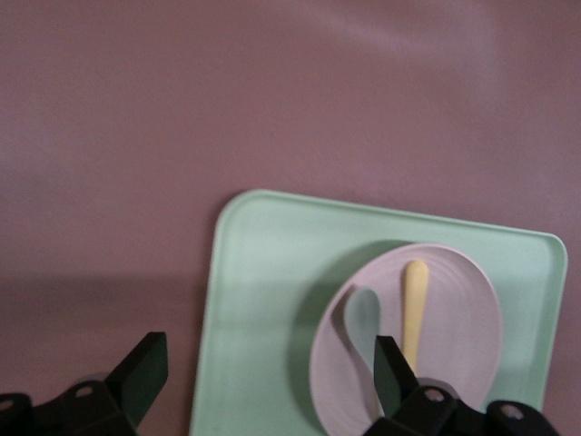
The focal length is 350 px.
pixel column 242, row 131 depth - 27cm
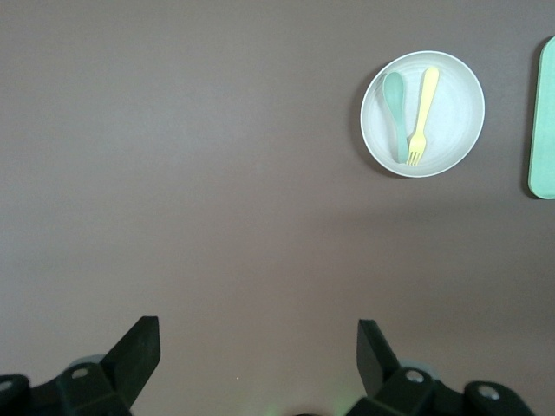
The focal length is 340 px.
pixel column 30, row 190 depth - 62cm
